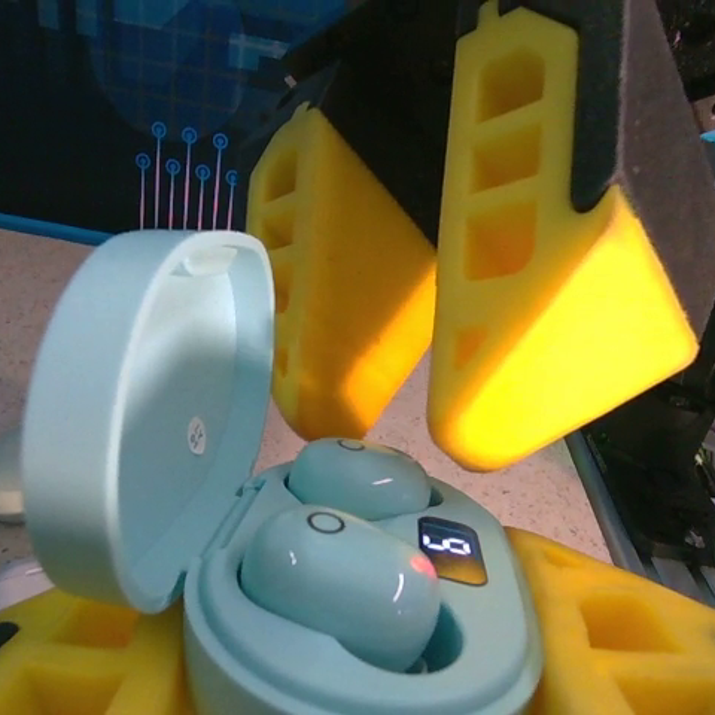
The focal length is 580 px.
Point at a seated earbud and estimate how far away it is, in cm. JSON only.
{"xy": [321, 566], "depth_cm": 5.5}
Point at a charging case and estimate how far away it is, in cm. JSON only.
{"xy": [169, 483], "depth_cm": 6.7}
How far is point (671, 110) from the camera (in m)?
0.08
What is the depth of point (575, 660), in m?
0.06
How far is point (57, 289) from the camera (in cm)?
54.2
